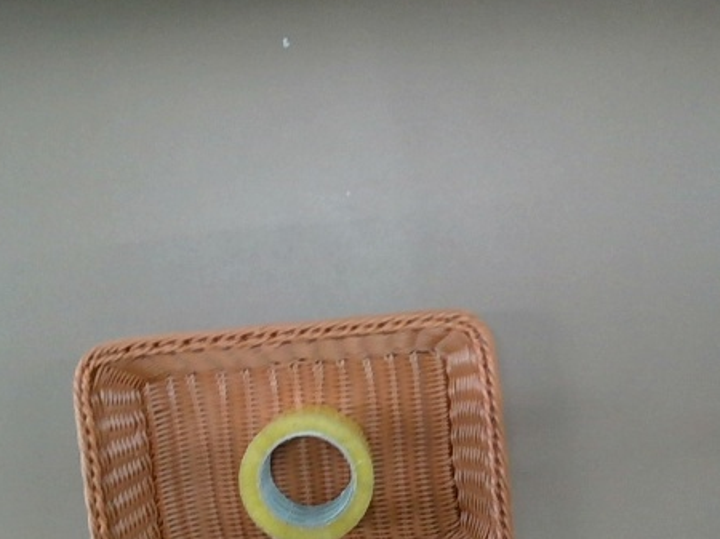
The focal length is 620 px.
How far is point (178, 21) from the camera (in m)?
0.558
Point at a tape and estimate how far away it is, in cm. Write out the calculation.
Pixel: (309, 531)
Edge pixels: (239, 476), (373, 476)
Apparent size = 373 - 239 = 134 px
Real size ≈ 11.1 cm
Distance = focal length · real size / apparent size = 620 · 11.1 / 134 = 51.4 cm
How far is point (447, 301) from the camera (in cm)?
57.6
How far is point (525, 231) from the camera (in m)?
0.575
